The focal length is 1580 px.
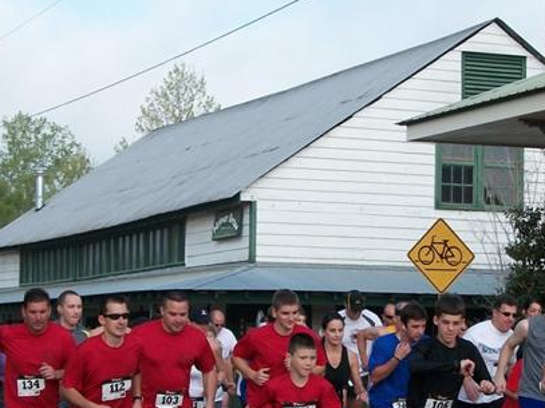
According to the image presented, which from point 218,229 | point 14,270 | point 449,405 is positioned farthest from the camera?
point 14,270

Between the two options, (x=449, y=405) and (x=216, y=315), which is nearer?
(x=449, y=405)

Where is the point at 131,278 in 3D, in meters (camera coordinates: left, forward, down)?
(3.84, 43.40, 2.05)

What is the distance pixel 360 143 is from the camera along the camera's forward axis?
124ft

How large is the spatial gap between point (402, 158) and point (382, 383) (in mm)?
25417

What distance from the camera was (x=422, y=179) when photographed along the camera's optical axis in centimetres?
3838

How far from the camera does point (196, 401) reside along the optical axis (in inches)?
605

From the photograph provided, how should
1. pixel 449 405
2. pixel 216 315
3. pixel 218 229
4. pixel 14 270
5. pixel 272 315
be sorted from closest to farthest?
pixel 449 405 → pixel 272 315 → pixel 216 315 → pixel 218 229 → pixel 14 270

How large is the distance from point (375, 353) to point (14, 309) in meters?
38.5

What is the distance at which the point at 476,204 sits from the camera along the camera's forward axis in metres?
38.8

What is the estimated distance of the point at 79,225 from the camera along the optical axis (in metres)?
48.5

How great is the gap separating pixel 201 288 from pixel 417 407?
21.6 metres

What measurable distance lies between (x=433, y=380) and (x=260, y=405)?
1.29 m

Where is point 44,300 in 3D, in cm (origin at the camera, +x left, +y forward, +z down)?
(177, 1239, 75)

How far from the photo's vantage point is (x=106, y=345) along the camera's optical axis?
37.2 ft

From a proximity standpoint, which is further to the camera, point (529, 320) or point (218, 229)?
point (218, 229)

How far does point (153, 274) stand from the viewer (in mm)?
41558

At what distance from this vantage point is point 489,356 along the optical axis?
1491 centimetres

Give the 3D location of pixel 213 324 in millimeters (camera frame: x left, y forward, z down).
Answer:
(693, 18620, 1419)

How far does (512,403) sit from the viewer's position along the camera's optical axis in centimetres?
1478

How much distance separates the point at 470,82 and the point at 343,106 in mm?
3191

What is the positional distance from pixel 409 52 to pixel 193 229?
753cm

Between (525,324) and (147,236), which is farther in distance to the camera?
(147,236)
